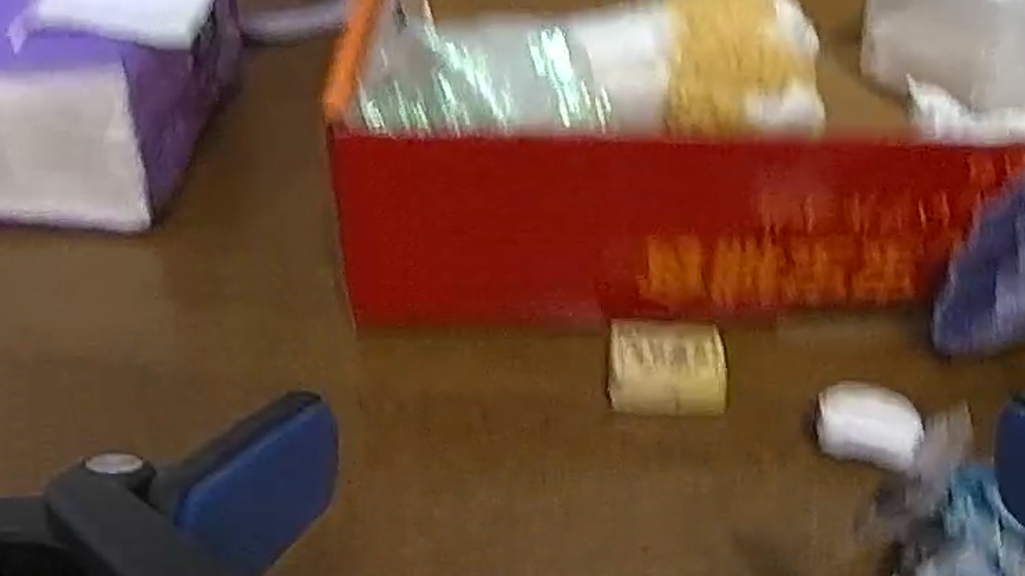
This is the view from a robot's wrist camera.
Q: For the blue-white packet at x=960, y=547 to have a larger x coordinate than the yellow candy at x=669, y=367, which way must the x-axis increase across the image: left or right?
A: right
Q: In the camera image, which one lacks the other on its left side: the blue-white packet at x=960, y=547 or the yellow candy at x=669, y=367?
A: the yellow candy
